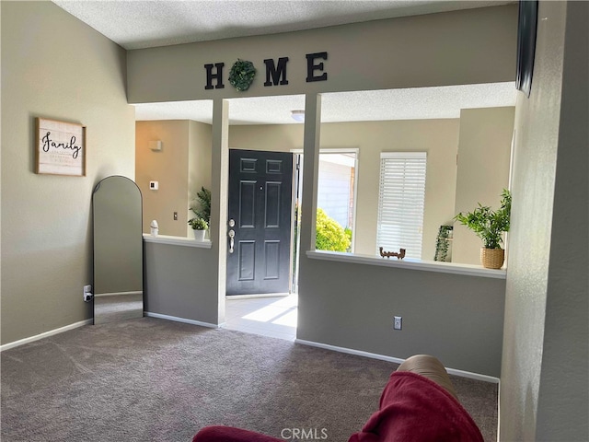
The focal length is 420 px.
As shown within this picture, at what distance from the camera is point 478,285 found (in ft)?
11.2

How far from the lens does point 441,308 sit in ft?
11.7

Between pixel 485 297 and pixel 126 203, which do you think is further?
pixel 126 203

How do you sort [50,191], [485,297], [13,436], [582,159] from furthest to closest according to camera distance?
[50,191]
[485,297]
[13,436]
[582,159]

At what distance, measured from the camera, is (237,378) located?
3.32m

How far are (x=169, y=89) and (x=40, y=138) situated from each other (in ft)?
4.52

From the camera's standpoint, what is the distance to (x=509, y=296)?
2.51m

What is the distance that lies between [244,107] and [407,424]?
4269 mm

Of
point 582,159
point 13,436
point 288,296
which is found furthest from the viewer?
point 288,296

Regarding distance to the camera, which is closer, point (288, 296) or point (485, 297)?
point (485, 297)

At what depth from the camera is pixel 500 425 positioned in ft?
8.02

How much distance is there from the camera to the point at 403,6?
3395 millimetres

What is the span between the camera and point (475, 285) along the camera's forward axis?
11.3ft

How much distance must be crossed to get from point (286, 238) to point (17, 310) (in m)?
3.32

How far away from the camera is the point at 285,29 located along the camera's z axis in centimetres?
392

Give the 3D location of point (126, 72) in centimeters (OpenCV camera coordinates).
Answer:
(-190, -168, 480)

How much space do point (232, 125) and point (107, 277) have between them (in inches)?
119

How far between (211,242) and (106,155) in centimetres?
151

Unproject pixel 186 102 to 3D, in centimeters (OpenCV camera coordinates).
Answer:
(-118, -130, 465)

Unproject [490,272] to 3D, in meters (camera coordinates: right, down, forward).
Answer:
(1.55, 0.40, 3.36)

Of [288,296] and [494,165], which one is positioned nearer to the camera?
[494,165]

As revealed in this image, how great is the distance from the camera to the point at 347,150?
586 cm

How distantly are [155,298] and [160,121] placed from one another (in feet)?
9.26
